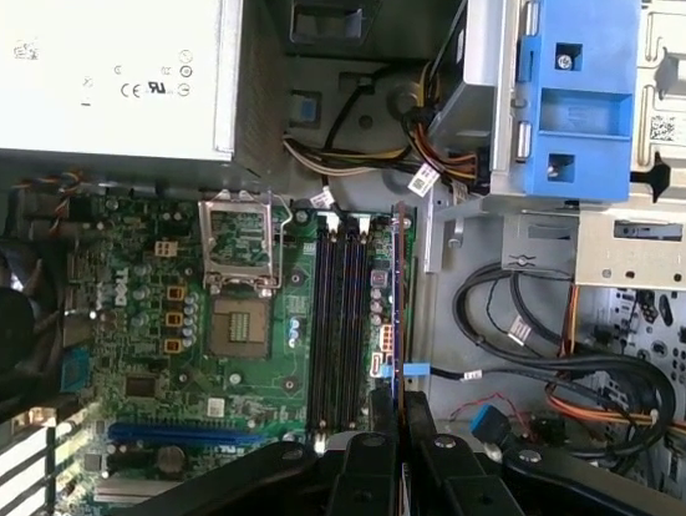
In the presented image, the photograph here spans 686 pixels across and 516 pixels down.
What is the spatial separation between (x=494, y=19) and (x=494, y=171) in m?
0.061

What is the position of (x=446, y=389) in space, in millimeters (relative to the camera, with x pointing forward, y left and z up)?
(360, -76, -97)

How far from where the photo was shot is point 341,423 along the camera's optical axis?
1.125 feet

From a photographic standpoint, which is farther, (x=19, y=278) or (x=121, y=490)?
(x=121, y=490)

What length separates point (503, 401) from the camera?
355 millimetres

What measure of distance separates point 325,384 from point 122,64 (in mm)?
231

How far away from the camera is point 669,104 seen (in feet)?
0.640

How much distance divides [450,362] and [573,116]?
21.5 centimetres

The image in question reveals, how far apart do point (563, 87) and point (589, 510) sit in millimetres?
154

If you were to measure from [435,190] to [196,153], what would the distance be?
0.188 meters

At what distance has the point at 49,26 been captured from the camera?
0.202 m

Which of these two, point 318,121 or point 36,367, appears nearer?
point 36,367

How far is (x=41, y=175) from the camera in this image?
281 mm

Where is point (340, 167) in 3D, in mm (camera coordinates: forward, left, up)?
(344, 1, 63)

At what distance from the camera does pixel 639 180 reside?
0.197m

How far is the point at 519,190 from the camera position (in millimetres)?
196

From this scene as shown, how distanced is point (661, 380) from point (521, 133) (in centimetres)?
18.6

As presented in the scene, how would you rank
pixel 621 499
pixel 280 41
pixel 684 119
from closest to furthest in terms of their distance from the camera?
pixel 621 499
pixel 684 119
pixel 280 41

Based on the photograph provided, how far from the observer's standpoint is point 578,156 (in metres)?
0.187

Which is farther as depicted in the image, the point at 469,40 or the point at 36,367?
the point at 36,367

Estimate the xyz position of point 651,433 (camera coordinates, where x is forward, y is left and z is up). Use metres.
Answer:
(0.258, -0.168, -0.095)

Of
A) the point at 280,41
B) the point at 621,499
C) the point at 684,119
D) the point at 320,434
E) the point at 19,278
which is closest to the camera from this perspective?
the point at 621,499

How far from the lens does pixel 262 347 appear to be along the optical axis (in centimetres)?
34.6
